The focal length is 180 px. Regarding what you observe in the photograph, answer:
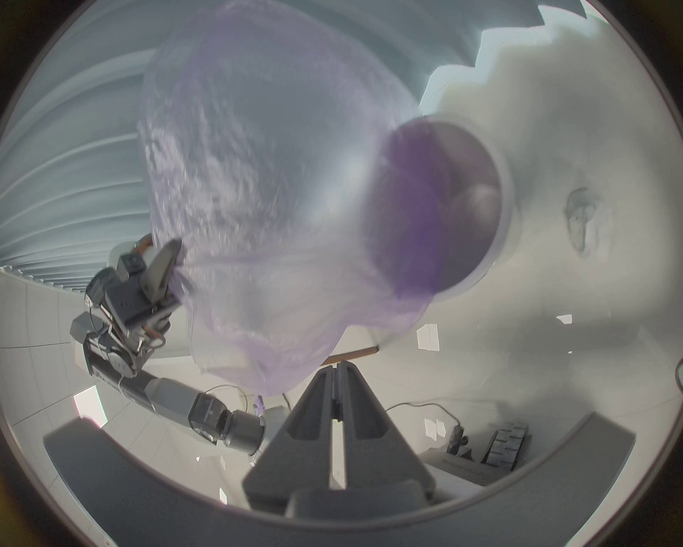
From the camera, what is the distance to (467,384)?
328 mm

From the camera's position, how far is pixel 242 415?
30.0 centimetres

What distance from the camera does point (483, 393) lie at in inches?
11.62

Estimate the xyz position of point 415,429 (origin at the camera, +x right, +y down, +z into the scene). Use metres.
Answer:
(0.244, 0.503, 0.464)

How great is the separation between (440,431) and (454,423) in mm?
61

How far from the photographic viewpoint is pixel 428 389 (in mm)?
434

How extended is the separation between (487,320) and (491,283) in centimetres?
7.0

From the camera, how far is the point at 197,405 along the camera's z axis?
250 mm

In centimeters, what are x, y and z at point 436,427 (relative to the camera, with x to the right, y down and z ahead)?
(27.7, 44.3, 40.1)

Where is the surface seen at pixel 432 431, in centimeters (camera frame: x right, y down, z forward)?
(27.4, 46.5, 40.9)

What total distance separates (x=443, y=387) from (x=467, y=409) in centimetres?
8.2

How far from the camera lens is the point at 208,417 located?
0.245 m

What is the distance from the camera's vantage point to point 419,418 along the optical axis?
0.456 metres

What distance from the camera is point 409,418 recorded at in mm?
490

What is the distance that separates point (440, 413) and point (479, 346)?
10.04 inches

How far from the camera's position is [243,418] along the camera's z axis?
0.293m
